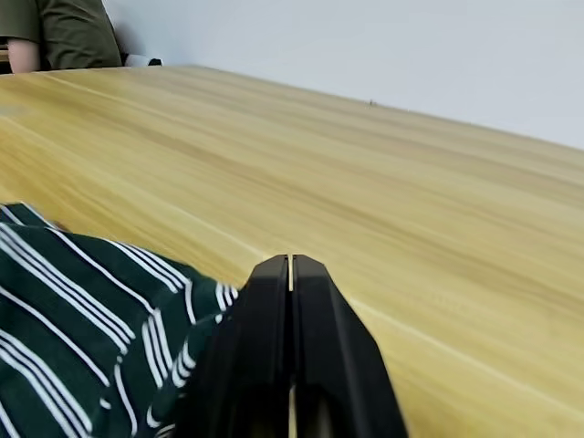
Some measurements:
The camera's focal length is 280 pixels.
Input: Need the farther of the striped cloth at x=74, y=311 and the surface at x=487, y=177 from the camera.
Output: The surface at x=487, y=177.
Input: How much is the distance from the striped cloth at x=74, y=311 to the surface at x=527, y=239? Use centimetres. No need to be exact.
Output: Approximately 38 centimetres.
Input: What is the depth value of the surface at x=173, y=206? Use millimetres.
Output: Approximately 279 millimetres.
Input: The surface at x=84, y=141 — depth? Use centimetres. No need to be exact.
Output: Approximately 39 centimetres.
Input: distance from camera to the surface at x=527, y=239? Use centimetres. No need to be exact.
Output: Approximately 28 centimetres.
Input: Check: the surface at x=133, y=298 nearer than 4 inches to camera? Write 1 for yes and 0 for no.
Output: 0
